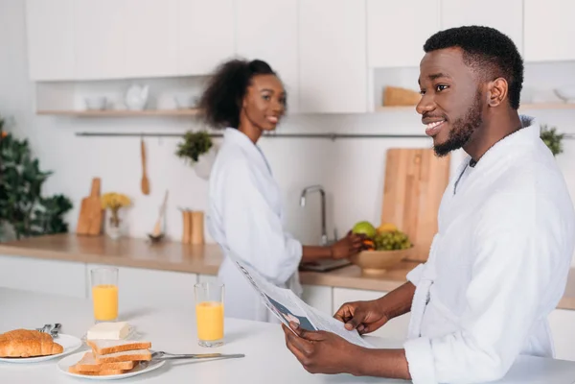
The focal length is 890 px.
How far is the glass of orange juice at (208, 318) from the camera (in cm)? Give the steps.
Endpoints: (208, 282), (208, 347)
Physical size ≈ 15.9 cm
Size in the image = 347 − 282 = 65 px
Distance from the camera = focal length × physical size ÷ size in the image = 890 × 15.9 ÷ 65 = 217.7 cm
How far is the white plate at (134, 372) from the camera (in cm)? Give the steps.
Endpoints: (59, 360), (153, 370)
Physical size ≈ 20.7 cm
Size in the image = √((153 − 59)² + (370 − 360)²) = 95 px
Distance from the camera = focal length × physical size ÷ size in the image = 890 × 20.7 ÷ 95 = 193.9 cm
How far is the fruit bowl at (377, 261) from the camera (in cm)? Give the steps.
Endpoints: (352, 260), (405, 257)
Physical size ≈ 21.0 cm
Size in the image = √((405 − 352)² + (260 − 257)²) = 53 px
Distance from the camera = focal length × physical size ÷ size in the image = 890 × 21.0 ÷ 53 = 352.6 cm
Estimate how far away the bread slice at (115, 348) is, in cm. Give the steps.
Endpoints: (88, 345), (151, 345)
Physical size ≈ 13.9 cm
Size in the image = 151 − 88 = 63 px
Distance from the camera = focal length × physical size ÷ size in the image = 890 × 13.9 ÷ 63 = 196.4 cm
